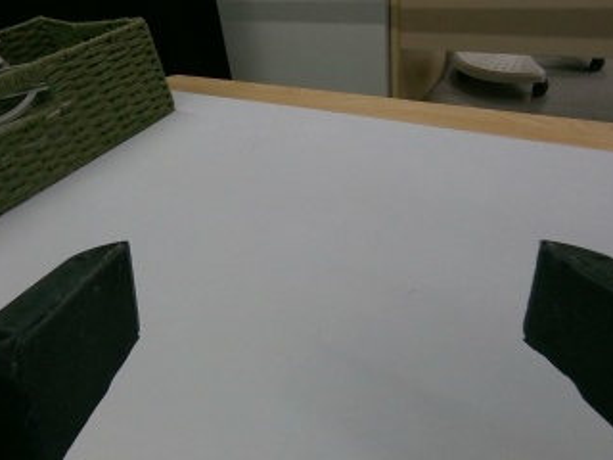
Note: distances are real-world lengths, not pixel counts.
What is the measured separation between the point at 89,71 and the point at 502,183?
1.465ft

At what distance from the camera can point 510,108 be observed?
5.435 ft

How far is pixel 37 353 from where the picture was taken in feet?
0.193

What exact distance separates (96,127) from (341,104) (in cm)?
29.9

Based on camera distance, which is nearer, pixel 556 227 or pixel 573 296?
pixel 573 296

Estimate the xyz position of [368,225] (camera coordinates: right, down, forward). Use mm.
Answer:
(49, -4, 333)

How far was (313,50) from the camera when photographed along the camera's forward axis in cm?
158.3

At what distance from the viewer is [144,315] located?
0.292m

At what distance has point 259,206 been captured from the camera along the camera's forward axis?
1.227 feet

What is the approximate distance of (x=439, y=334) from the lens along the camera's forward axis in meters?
0.250

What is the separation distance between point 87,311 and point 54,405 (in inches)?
0.61

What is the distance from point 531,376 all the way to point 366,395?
3.44 inches

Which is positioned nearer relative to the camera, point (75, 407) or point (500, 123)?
point (75, 407)

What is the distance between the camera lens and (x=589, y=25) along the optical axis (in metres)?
1.174

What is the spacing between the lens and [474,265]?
28.8 centimetres

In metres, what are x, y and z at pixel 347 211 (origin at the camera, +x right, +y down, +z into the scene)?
(0.034, -0.015, 0.351)

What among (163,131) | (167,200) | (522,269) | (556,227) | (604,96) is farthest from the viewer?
(604,96)
